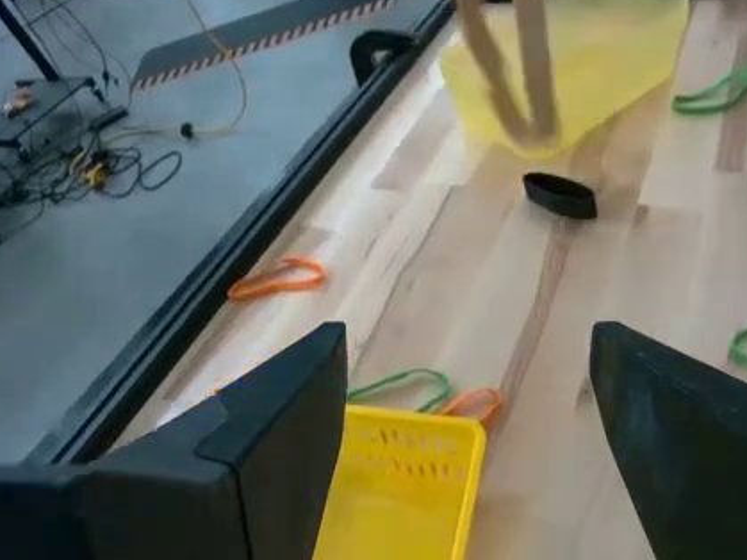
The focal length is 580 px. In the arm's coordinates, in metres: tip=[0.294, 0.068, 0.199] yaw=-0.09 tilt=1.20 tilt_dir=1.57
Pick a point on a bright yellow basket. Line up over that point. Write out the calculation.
Bright yellow basket: pixel (407, 471)
Spot straight below the gripper: below the picture
Offset right in the picture ~ -0.063 m
Offset up in the picture ~ 0.077 m
Picture right, in the arm's axes = (cos(yaw), sin(yaw)) = (cos(-0.09), sin(-0.09)) = (0.996, -0.090)
Picture up, in the arm's axes = (-sin(yaw), cos(yaw)) = (0.090, 0.996)
Move = offset right * picture right + offset up * picture up = -0.063 * (0.996, -0.090) + 0.077 * (0.090, 0.996) = (-0.056, 0.082) m
New position = tip + move = (0.294, 0.068) + (-0.056, 0.082) = (0.238, 0.150) m
Distance to move = sqrt((-0.056)**2 + 0.082**2) = 0.099 m
Already lined up (within 0.02 m)? 0.099 >= 0.02, so no
